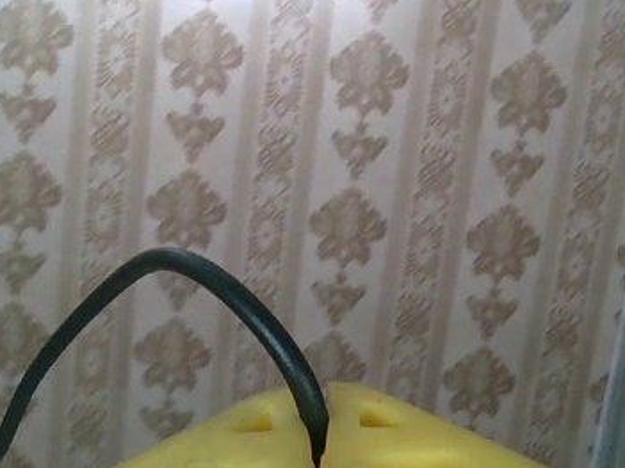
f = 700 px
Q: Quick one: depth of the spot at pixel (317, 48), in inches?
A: 22.5 in
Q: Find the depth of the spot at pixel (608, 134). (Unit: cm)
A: 60.8 cm
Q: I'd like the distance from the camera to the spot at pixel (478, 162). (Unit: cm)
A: 60.8 cm
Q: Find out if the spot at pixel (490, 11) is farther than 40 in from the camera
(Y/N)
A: N
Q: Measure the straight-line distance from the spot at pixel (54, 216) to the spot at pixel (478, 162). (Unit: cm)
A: 36.9 cm
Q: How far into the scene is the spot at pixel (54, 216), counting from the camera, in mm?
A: 594 mm
